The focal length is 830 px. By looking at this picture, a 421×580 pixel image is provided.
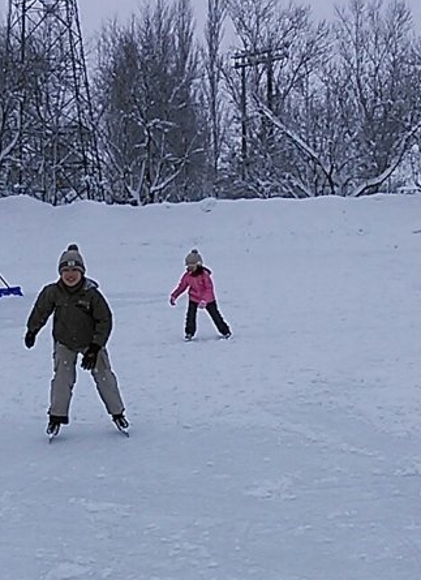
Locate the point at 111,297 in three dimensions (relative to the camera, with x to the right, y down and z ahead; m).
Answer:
(-2.05, 0.16, 17.12)

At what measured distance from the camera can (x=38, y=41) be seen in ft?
106

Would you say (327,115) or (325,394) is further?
(327,115)

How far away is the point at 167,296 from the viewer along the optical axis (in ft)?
55.9

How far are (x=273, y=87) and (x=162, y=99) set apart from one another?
4801mm

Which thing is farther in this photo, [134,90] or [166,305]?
[134,90]

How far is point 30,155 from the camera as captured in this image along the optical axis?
33.2 m

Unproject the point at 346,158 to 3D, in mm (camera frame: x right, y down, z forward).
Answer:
(5453, -5275, 34041)

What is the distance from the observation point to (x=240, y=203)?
2698 cm

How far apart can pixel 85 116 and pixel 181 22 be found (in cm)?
677

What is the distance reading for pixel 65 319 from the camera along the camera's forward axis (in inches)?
251

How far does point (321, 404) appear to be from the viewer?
24.6ft

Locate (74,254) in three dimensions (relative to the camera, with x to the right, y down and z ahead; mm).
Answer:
(-1038, -267, 6370)

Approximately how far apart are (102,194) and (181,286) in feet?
74.3

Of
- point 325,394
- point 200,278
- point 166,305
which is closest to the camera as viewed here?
point 325,394

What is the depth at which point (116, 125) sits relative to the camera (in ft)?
112

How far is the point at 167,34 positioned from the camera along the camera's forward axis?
114ft

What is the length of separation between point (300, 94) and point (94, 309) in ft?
101

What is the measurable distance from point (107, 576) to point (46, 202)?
28.6 m

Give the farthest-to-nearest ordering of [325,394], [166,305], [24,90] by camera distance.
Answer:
1. [24,90]
2. [166,305]
3. [325,394]

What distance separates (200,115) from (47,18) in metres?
7.82

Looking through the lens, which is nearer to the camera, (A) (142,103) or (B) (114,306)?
(B) (114,306)

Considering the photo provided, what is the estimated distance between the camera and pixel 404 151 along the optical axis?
32481 mm
